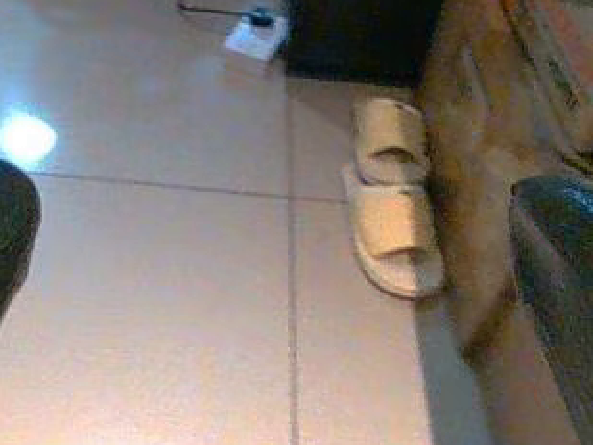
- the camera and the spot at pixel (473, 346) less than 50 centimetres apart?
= Nope.
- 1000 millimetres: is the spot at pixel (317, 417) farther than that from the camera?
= Nope.
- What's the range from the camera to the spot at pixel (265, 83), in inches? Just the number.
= 45.8
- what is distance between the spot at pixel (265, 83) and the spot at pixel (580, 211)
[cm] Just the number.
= 109.5
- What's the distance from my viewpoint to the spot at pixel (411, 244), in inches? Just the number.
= 37.7
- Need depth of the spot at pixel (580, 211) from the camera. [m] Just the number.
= 0.093
